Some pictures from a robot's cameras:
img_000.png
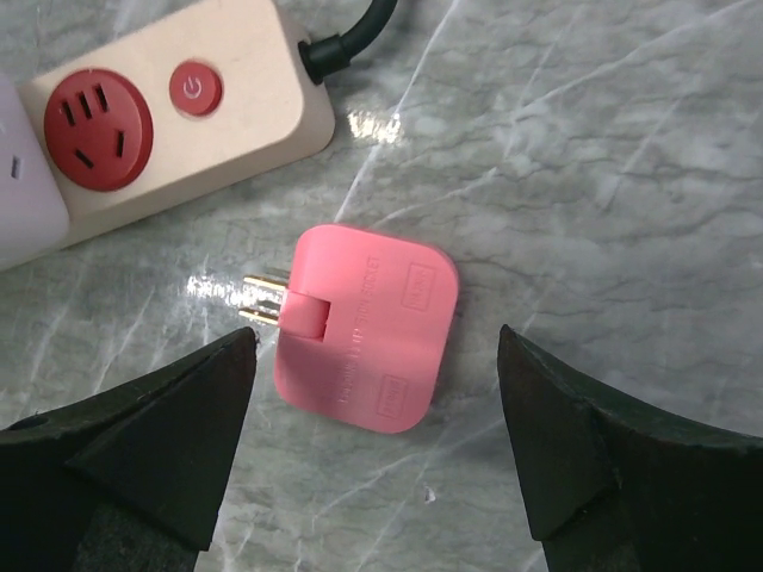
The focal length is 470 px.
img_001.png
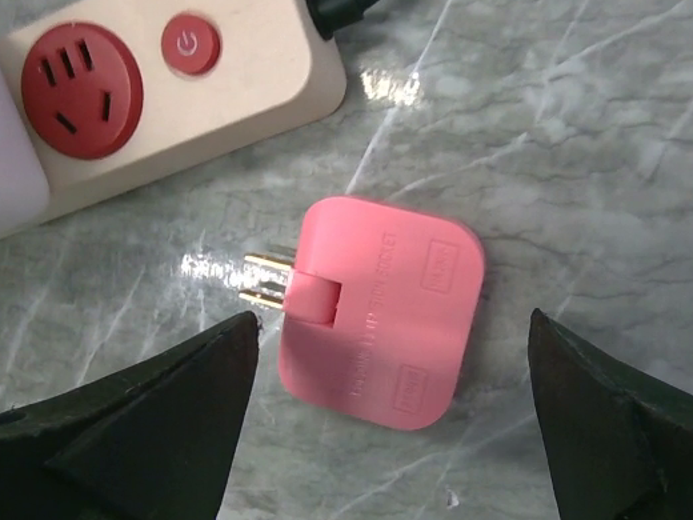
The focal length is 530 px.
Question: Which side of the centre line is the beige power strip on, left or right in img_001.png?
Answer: left

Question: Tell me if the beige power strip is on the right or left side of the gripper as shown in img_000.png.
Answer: left

